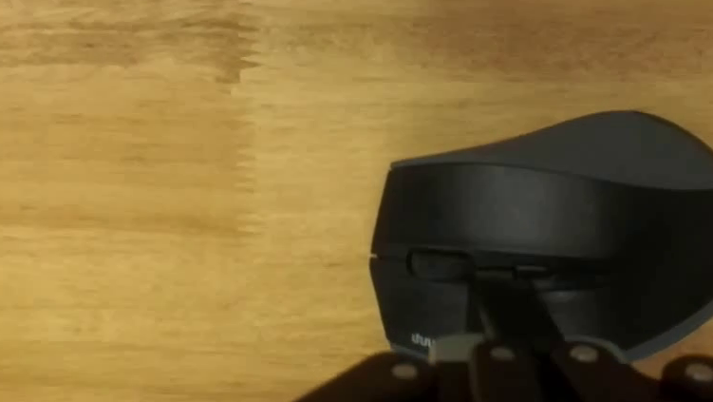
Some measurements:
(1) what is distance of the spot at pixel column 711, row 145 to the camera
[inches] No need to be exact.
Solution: Approximately 8in.
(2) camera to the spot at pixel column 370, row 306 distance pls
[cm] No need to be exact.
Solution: Estimated at 21cm.
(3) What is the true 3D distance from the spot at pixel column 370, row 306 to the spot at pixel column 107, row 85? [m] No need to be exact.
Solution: They're about 0.10m apart.
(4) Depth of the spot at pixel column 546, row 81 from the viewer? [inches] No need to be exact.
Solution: Depth: 8in.
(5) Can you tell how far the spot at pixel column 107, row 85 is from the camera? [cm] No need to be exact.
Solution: Around 21cm.
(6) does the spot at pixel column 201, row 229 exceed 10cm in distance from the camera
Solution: yes
